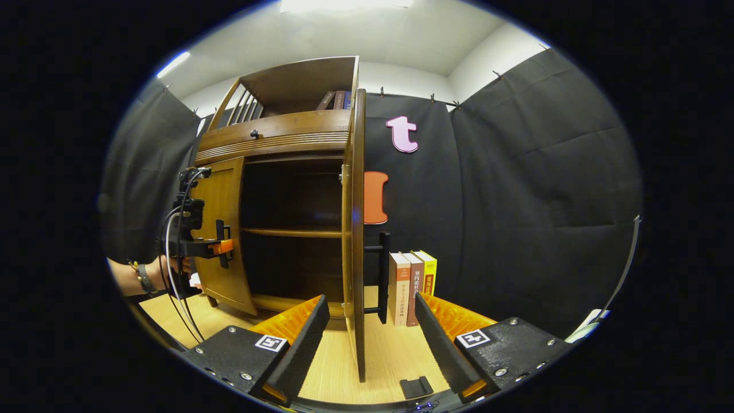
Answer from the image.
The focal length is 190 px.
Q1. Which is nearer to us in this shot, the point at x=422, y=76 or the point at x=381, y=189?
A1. The point at x=381, y=189.

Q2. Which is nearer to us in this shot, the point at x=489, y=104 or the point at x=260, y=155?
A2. The point at x=260, y=155.

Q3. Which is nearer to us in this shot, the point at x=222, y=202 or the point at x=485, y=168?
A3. The point at x=222, y=202.

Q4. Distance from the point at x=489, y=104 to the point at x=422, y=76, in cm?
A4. 141.2 cm.

